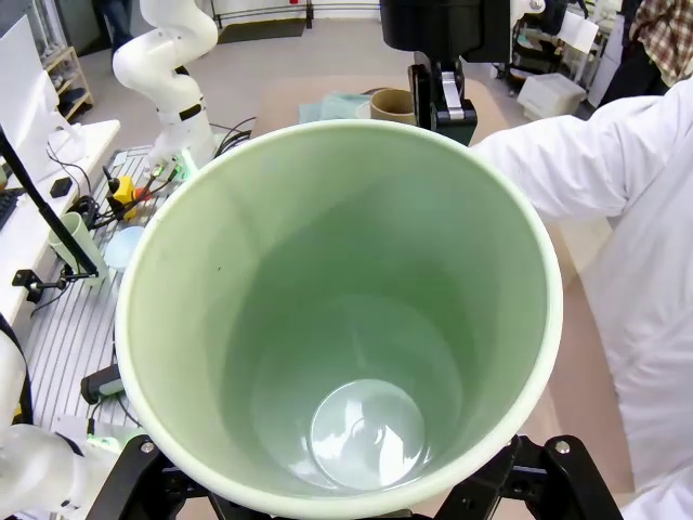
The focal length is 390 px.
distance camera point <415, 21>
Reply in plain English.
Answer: The photo places point <415, 21> at a depth of 0.21m.
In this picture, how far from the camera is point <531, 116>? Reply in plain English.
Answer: From the viewpoint of this photo, point <531, 116> is 2.40m away.
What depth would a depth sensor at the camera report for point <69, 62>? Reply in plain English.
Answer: Measured from the camera, point <69, 62> is 2.39m away.
